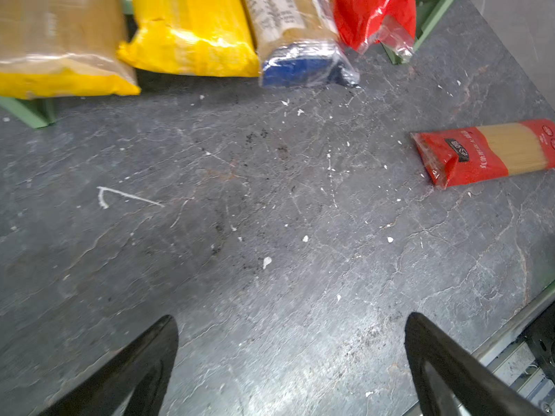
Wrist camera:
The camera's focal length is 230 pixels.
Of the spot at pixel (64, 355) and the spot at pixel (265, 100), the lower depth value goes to the spot at pixel (64, 355).
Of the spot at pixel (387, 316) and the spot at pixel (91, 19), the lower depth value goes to the spot at pixel (91, 19).
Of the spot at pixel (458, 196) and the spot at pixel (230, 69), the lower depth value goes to the spot at pixel (230, 69).
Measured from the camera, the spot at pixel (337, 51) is 0.16 metres away.
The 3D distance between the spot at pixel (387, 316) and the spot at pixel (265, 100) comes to 0.30 metres.
